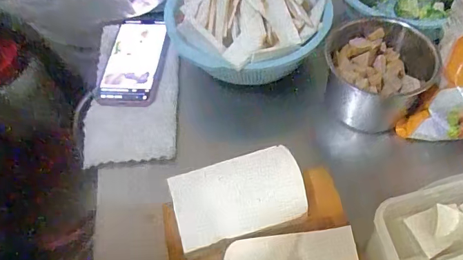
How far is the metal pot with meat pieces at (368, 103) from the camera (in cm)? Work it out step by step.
Opposite edges: (381, 17), (381, 133)
Actual size ≈ 15.0 cm
Size in the image = 133 - 17 = 116 px
Focal length ≈ 410 px
Depth = focal length * actual size / size in the image = 410 * 15.0 / 116 = 53.0 cm
